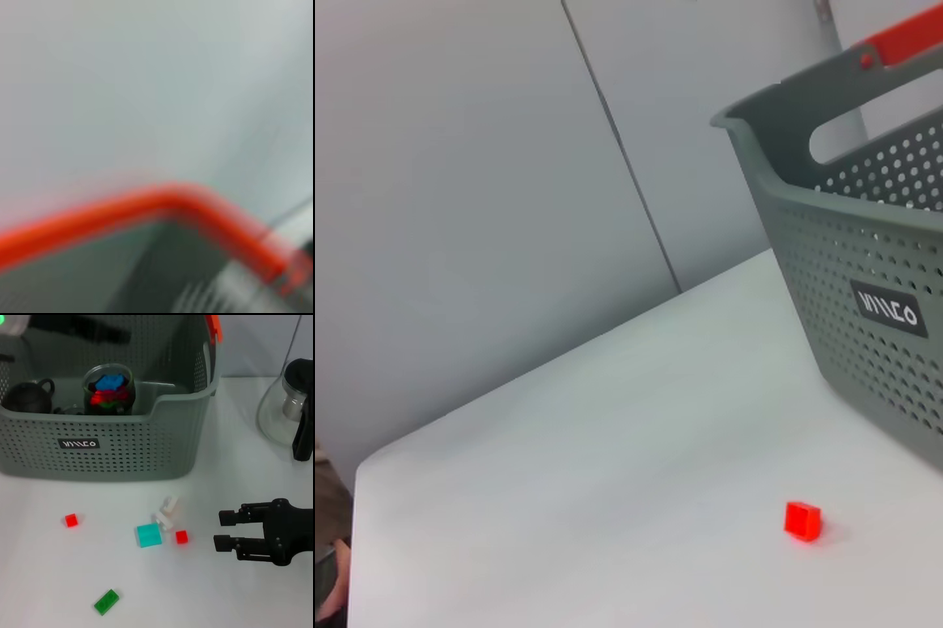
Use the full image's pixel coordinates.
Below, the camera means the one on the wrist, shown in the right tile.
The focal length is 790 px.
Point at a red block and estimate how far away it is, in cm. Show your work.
Location: (802, 520)
Edge pixels: (803, 502), (803, 542)
Apparent size = 542 - 502 = 40 px
Actual size ≈ 2.0 cm
Depth = focal length × actual size / apparent size = 790 × 2.0 / 40 = 39.5 cm
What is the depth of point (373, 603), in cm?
53.1
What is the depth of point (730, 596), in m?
0.406
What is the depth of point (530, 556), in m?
0.508
